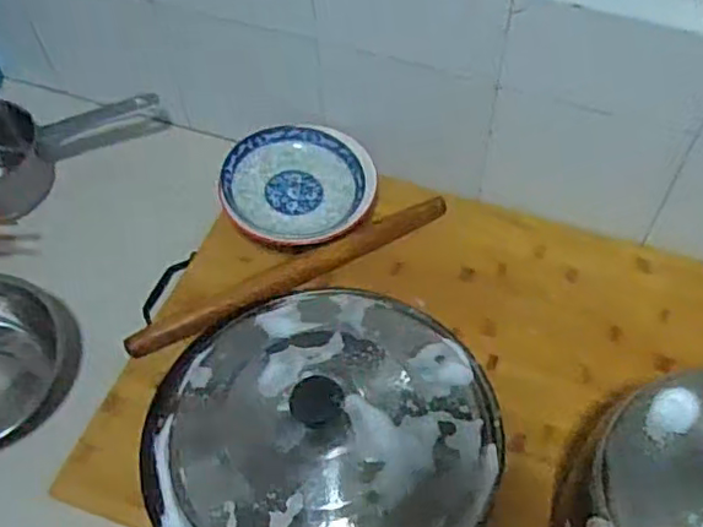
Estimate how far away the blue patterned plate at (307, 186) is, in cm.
82.0
